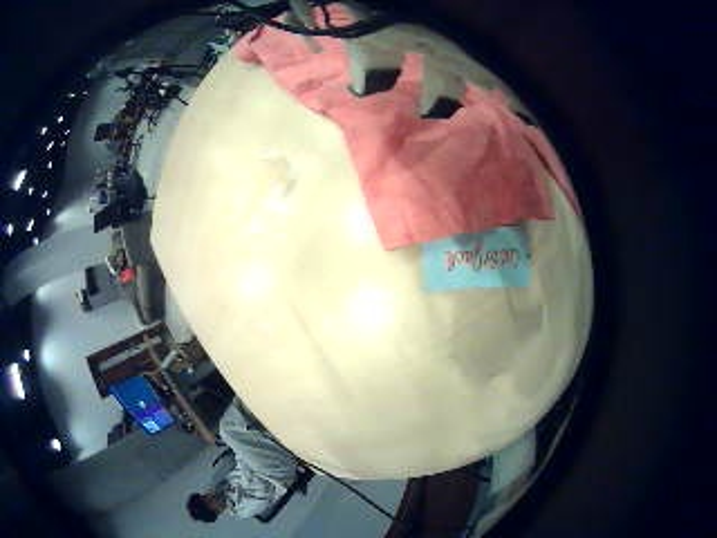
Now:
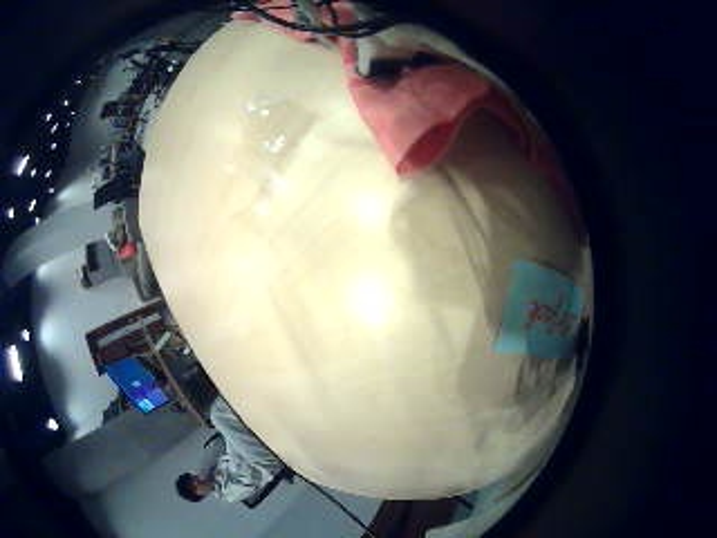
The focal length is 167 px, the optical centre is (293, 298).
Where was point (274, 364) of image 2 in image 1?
[287, 336]
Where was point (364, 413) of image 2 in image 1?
[359, 362]
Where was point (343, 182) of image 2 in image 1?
[322, 205]
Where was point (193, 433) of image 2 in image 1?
[201, 453]
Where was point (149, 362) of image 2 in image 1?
[154, 381]
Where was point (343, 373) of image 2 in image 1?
[338, 327]
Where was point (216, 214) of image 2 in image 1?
[239, 229]
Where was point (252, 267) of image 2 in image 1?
[269, 263]
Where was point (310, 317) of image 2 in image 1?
[310, 289]
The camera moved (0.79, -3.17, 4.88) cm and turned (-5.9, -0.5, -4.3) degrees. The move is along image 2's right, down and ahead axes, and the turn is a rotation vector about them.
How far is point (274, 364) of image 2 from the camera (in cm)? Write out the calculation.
Match in image 1: (287, 336)
Lens distortion: small
Without the rotation = (287, 336) rotated by (5.9, 0.5, 4.3) degrees = (286, 318)
Shift in y = 318 - 364 = -46 px
Pixels from centre = 318 - 298 = 20 px
Depth = (focal length × move down - pixels from centre × move ahead) / shift = (167 × (-3.17) - 20 × 4.88) / (-46) = (-529.39 - 97.6) / (-46) = -626.99 / (-46) = 13.6 cm
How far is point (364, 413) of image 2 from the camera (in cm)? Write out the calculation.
Match in image 1: (359, 362)
Lens distortion: too large to triangulate
Estimated depth ≈ 9.5 cm
